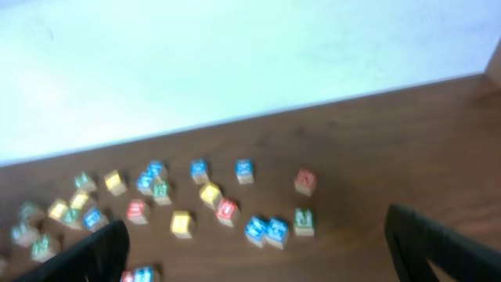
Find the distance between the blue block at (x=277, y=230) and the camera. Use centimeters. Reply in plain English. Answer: The blue block at (x=277, y=230) is at a depth of 41 centimeters.
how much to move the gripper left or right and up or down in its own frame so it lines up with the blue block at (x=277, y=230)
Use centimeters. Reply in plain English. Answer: In gripper coordinates, pointing the fingers straight at the blue block at (x=277, y=230) calls for a shift of 5 centimeters to the right and 24 centimeters down.
